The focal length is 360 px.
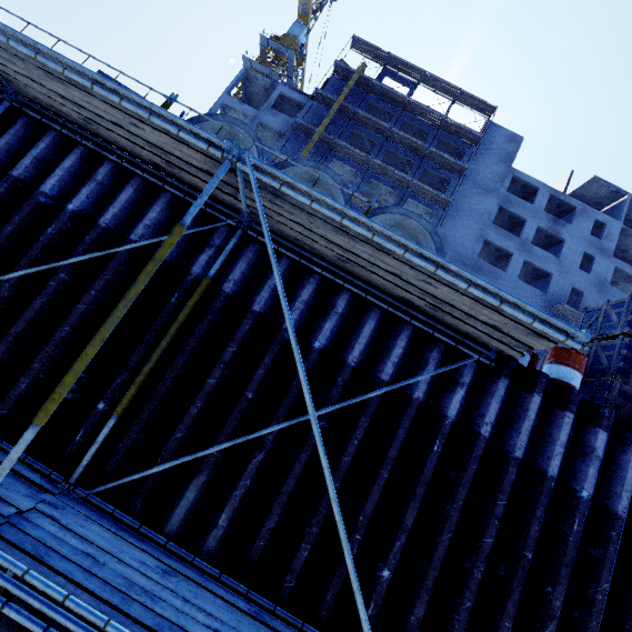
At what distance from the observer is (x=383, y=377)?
16.0 feet

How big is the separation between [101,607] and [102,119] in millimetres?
5224

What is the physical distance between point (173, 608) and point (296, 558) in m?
1.50

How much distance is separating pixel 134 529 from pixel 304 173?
230 inches

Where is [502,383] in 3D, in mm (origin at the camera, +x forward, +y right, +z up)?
(5060, 2583, -932)

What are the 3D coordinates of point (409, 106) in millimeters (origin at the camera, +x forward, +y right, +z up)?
(34549, 9103, 20627)

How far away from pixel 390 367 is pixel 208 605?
10.7ft

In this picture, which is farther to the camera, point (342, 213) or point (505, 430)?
point (505, 430)

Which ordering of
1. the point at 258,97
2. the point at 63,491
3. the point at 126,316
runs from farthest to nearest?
the point at 258,97 > the point at 126,316 > the point at 63,491

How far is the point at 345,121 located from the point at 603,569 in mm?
37168

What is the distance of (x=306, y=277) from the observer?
5143 millimetres

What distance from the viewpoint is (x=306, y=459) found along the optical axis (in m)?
4.52

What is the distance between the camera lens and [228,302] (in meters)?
4.91

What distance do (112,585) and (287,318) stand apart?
272cm

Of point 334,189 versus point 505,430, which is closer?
point 505,430

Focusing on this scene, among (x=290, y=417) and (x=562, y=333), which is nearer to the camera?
(x=562, y=333)

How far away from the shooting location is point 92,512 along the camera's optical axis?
3.88 meters

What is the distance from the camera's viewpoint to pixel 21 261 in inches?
183

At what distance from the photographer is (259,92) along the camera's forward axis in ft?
120

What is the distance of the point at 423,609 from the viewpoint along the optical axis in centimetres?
431

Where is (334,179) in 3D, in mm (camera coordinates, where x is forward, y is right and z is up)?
(6150, 322, 2394)

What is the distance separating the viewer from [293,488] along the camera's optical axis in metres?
4.45

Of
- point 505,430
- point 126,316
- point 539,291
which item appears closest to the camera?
point 126,316
